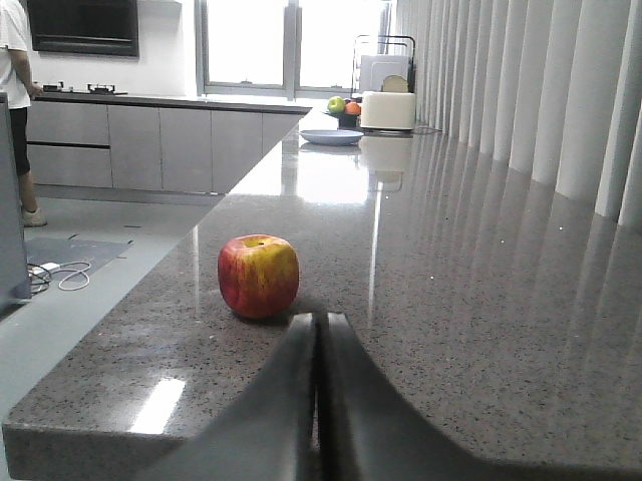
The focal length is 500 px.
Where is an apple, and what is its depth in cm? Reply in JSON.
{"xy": [259, 276], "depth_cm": 41.5}
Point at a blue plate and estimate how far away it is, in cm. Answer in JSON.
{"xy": [331, 136], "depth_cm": 162.6}
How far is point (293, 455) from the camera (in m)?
0.07
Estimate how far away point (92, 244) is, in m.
3.26
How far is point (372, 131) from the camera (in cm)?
209.1
